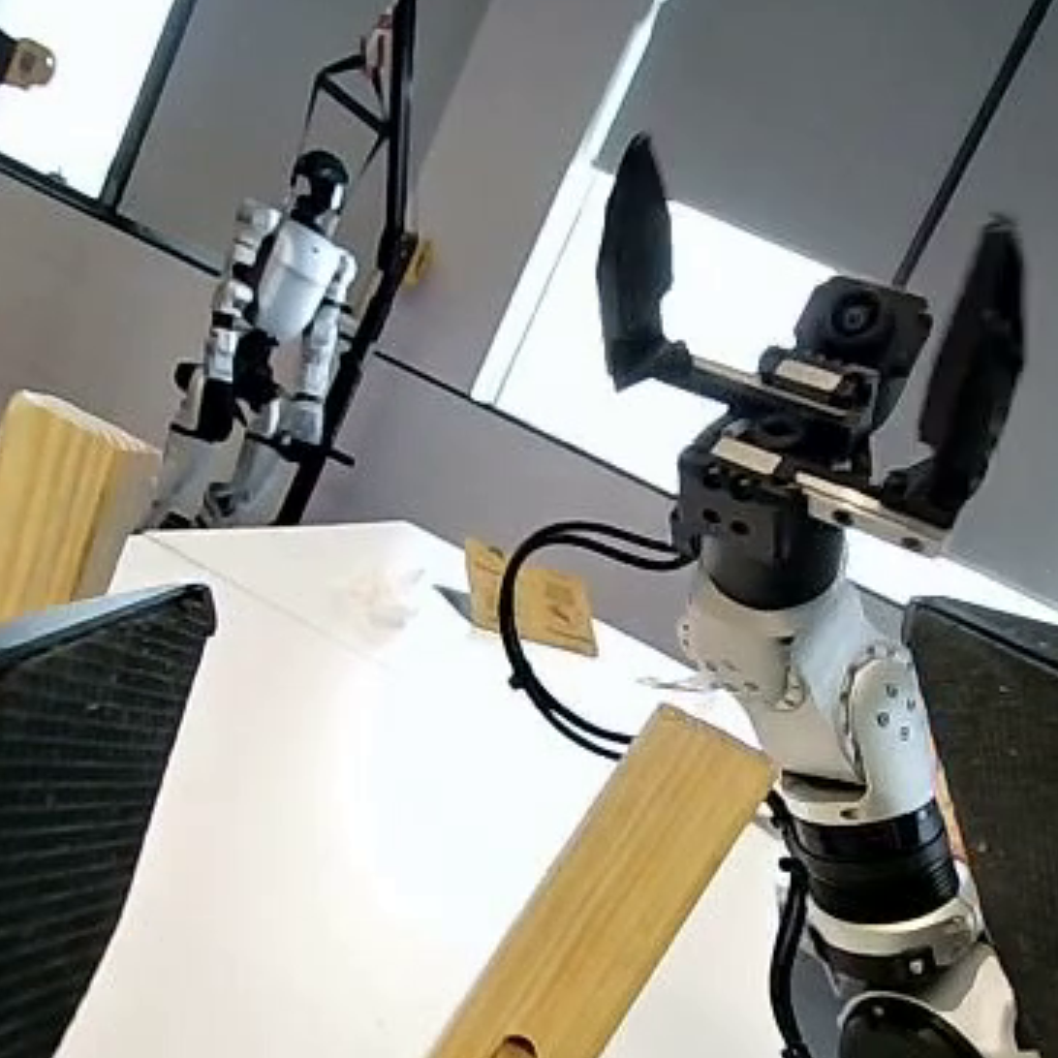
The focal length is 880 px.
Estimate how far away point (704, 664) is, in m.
0.321
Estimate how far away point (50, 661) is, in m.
0.069
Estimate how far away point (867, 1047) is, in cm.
34.1
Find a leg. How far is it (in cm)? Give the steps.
Location: (568, 943)
Edge pixels: (509, 932), (628, 1010)
Size in the image = √((628 − 509)² + (1010 − 932)²) = 142 px
Real size ≈ 2.5 cm
Depth = focal length × real size / size in the image = 880 × 2.5 / 142 = 15.5 cm
